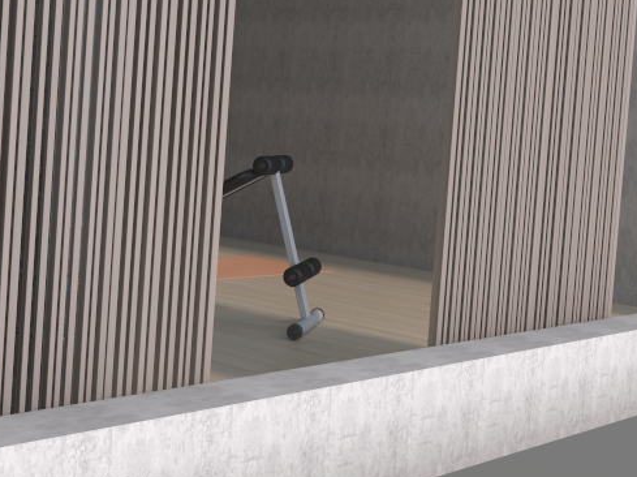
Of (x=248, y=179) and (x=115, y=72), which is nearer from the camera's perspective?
(x=115, y=72)

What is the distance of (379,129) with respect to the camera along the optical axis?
776 centimetres

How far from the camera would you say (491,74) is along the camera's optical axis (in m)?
3.56

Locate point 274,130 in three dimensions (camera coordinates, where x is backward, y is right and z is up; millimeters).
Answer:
(-8418, -323, 786)

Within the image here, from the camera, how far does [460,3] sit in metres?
3.42

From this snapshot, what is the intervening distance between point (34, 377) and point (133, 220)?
1.37 feet

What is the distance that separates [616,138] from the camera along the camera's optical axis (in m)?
4.21

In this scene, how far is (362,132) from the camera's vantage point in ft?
25.8

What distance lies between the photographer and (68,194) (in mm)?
2440

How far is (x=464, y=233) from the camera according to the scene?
11.6 ft

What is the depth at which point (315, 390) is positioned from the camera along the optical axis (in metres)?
2.79

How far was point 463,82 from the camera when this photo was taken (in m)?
3.46

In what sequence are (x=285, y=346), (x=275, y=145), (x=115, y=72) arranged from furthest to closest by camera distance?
(x=275, y=145), (x=285, y=346), (x=115, y=72)

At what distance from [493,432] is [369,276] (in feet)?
11.9

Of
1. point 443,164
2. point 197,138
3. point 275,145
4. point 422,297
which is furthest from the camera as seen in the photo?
point 275,145

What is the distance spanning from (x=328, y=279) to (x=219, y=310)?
4.81 ft

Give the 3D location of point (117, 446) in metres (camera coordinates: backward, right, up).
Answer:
(-2.36, -0.40, -0.42)

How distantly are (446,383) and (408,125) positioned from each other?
14.9 feet

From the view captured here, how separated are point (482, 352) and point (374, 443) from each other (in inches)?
22.6

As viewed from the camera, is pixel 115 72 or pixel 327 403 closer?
pixel 115 72

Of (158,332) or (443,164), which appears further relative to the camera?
(443,164)

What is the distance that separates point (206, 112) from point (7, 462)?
94 centimetres

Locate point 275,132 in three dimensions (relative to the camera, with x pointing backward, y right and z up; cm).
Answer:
(-841, -31, 78)
